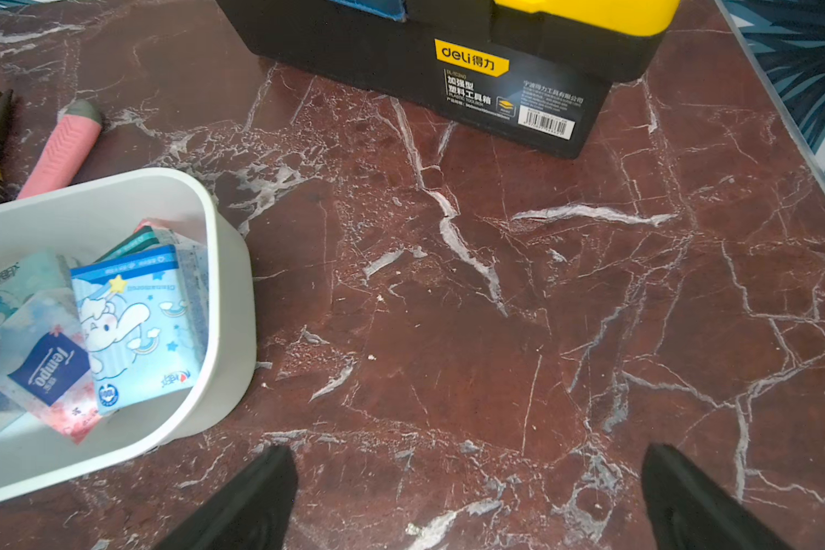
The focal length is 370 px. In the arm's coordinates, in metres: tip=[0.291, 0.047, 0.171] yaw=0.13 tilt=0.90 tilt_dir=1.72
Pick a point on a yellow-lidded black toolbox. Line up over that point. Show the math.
Yellow-lidded black toolbox: pixel (462, 15)
Spot straight below the gripper: (473, 447)
Gap right in the image ≈ -0.006 m
Gap up in the image ≈ 0.212 m
Image right, in the arm's axes = (cos(yaw), sin(yaw)) = (cos(0.13), sin(0.13)) = (0.992, 0.130)
Image up, in the arm's axes = (-sin(yaw), cos(yaw)) = (-0.130, 0.992)
Move = gap right · image right + gap up · image up = -0.006 · (0.992, 0.130) + 0.212 · (-0.130, 0.992) = (-0.034, 0.210) m
Target = tip + move = (0.291, 0.047) + (-0.034, 0.210) = (0.257, 0.257) m
Distance to move = √((-0.034)² + 0.210²) = 0.213 m
Already lined up (within 0.02 m)? 0.213 ≥ 0.02, so no
